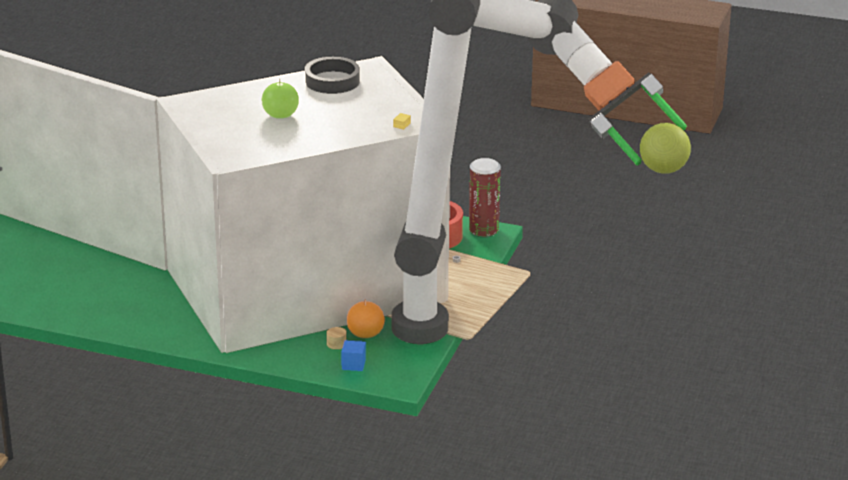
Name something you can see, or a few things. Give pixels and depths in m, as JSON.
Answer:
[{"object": "block", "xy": [353, 355], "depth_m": 3.373}]

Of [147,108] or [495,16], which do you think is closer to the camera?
[495,16]

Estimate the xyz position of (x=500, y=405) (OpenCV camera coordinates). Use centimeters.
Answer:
(17.7, 38.3, 493.8)

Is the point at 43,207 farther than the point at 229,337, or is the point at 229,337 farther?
the point at 43,207

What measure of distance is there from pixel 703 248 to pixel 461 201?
2.208 feet

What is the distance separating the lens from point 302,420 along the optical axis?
16.017 ft

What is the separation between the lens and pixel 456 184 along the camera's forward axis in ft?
19.189

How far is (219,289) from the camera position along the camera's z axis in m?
3.367

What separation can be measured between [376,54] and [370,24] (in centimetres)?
22.1

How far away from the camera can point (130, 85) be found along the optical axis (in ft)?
20.885

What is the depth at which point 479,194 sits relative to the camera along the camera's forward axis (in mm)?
3704

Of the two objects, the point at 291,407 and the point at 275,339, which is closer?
the point at 275,339

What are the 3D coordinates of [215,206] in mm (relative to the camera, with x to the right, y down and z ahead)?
(-322, -52, 3290)

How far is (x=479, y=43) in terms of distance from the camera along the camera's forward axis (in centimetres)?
663.1

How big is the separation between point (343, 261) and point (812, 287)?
2.254 metres

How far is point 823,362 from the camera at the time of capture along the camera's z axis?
5.099 meters

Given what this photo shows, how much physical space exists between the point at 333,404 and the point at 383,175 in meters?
1.630

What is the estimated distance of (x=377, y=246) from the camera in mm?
3449
